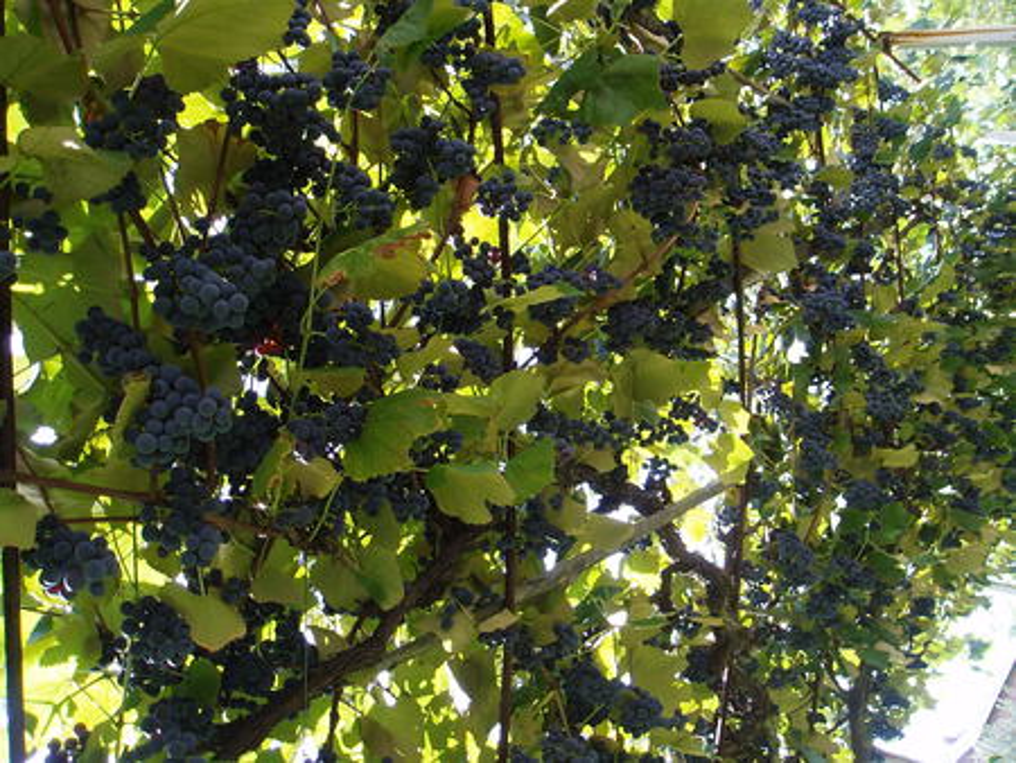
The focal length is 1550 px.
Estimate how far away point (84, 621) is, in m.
1.940
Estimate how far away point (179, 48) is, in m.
1.628
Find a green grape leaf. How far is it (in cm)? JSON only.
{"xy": [73, 163], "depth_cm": 157.7}
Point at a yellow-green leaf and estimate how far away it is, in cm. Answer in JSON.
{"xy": [468, 490], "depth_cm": 192.5}
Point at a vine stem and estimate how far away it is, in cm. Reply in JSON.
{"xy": [129, 272], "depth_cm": 166.6}
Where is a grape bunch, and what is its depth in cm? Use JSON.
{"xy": [281, 125], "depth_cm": 170.5}
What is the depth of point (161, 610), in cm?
173.7
